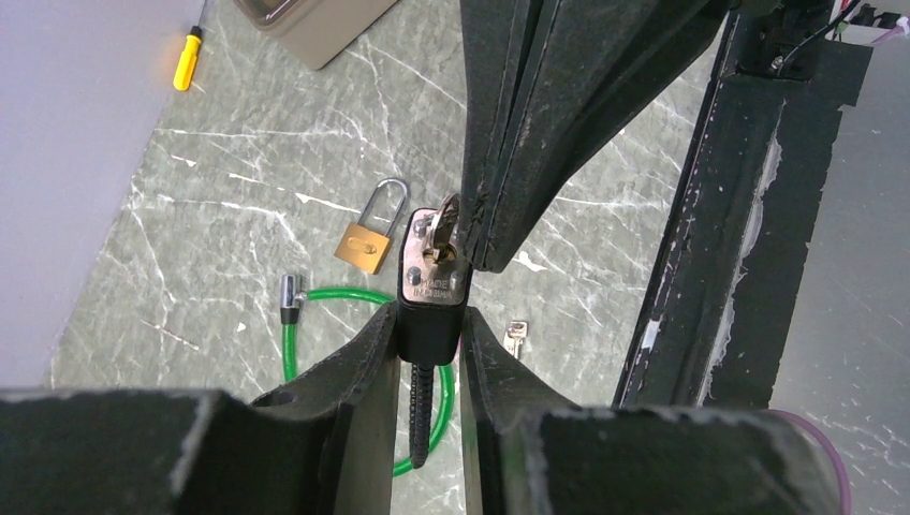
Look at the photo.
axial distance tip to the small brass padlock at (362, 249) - 0.267 metres
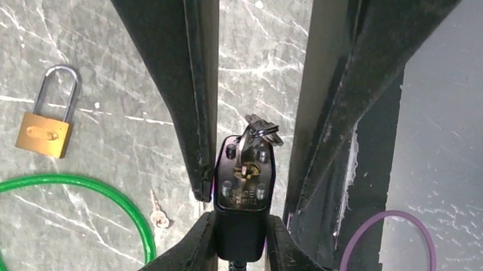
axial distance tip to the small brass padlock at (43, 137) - 0.245 metres
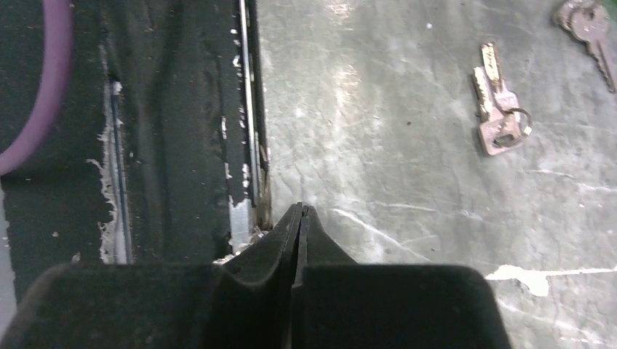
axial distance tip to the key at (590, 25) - 0.065 metres
